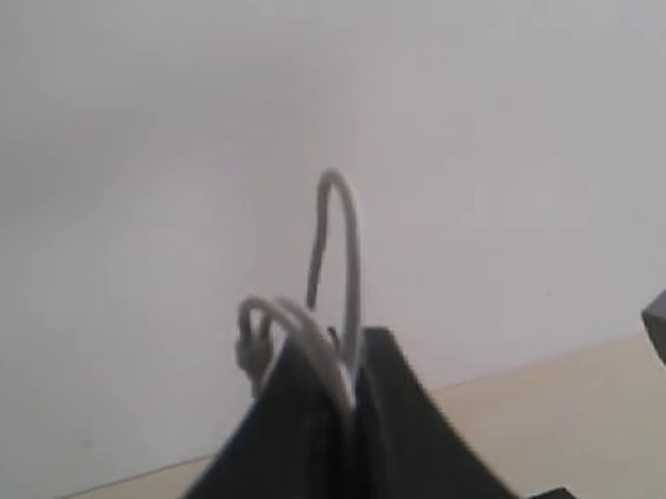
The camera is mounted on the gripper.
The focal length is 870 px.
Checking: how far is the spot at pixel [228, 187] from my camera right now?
It's roughly 64.4 centimetres from the lens.

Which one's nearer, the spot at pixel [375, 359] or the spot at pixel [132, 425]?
Looks like the spot at pixel [375, 359].

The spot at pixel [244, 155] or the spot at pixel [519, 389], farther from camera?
My answer is the spot at pixel [519, 389].

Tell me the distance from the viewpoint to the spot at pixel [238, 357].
It's 69.1 centimetres away.

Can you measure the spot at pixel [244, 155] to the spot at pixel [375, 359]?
My estimate is 54.2 centimetres.

